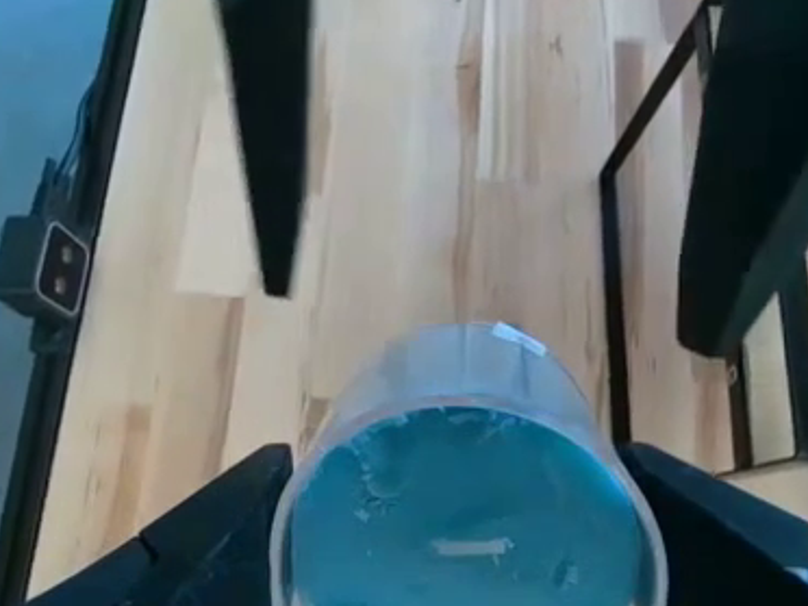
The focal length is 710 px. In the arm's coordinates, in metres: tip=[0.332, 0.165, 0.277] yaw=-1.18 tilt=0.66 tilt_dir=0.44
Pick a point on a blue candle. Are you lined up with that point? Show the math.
Blue candle: pixel (465, 535)
Spot straight below the gripper: (466, 468)
Error right in the image ≈ -0.001 m
Error up in the image ≈ -0.010 m
Image right, in the arm's axes = (cos(yaw), sin(yaw)) = (cos(-1.18), sin(-1.18)) = (0.381, -0.925)
Image up, in the arm's axes = (-sin(yaw), cos(yaw)) = (0.925, 0.381)
Move = error right · image right + error up · image up = -0.001 · (0.381, -0.925) + (-0.010) · (0.925, 0.381) = (-0.010, -0.003) m
Goal = tip + move = (0.332, 0.165) + (-0.010, -0.003) = (0.322, 0.162) m
Distance to move = √((-0.010)² + (-0.003)²) = 0.010 m
Lined up (within 0.02 m)? 0.010 < 0.02, so yes
